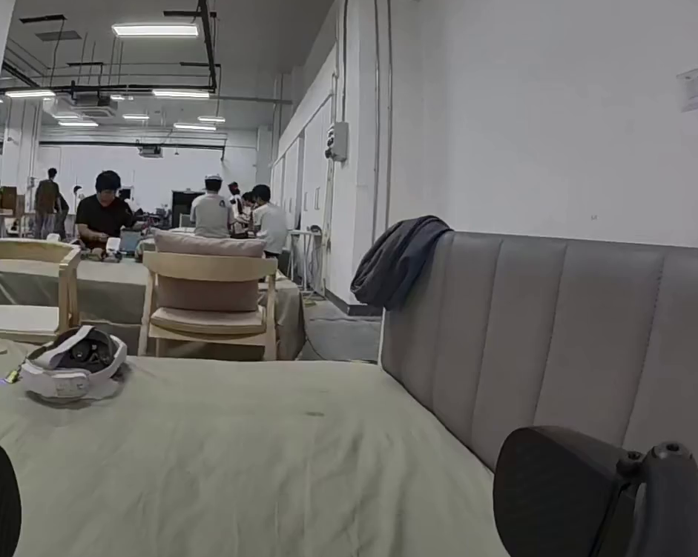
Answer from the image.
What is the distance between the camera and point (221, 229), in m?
approx. 4.67 m
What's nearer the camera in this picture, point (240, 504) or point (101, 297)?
point (240, 504)
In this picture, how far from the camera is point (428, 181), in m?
approx. 3.72 m
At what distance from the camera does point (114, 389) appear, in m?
approx. 0.77 m
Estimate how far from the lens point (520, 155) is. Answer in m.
approx. 2.49 m
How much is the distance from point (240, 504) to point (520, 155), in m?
approx. 2.56 m
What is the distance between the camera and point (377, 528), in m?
approx. 0.49 m
